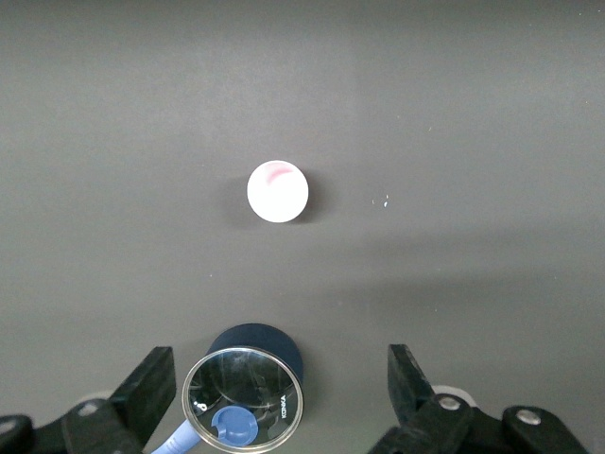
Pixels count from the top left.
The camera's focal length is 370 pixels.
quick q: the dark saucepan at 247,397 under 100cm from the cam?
Yep.
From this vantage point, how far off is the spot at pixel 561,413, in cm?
58.5cm.
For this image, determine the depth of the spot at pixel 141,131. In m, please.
0.525m.
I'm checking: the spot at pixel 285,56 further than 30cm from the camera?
Yep.
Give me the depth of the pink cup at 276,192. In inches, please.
20.2in.
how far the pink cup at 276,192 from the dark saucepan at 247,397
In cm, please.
30.1cm.
